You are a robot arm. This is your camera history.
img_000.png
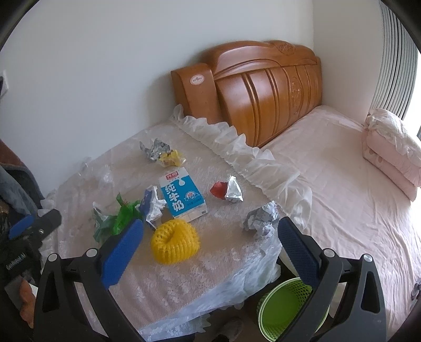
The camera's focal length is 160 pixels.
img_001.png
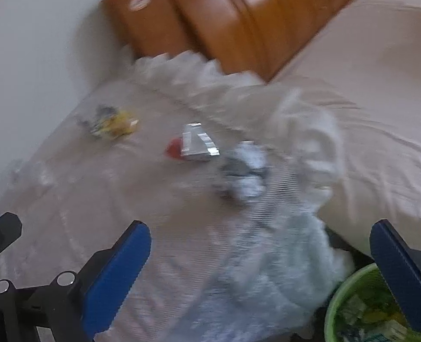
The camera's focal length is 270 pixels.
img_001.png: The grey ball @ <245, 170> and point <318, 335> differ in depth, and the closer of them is the grey ball @ <245, 170>.
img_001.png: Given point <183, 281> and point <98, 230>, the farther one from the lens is point <98, 230>.
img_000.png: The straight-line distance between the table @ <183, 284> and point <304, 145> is 0.965 m.
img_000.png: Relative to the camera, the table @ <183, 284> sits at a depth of 0.221 m.
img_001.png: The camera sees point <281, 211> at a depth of 0.317 m.
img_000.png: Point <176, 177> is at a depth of 0.324 m.
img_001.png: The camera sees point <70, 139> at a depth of 0.542 m.
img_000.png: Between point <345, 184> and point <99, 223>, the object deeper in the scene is point <345, 184>.
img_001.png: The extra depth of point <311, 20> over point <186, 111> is 0.450 m.
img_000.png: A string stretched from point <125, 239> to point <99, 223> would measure 0.262 m.
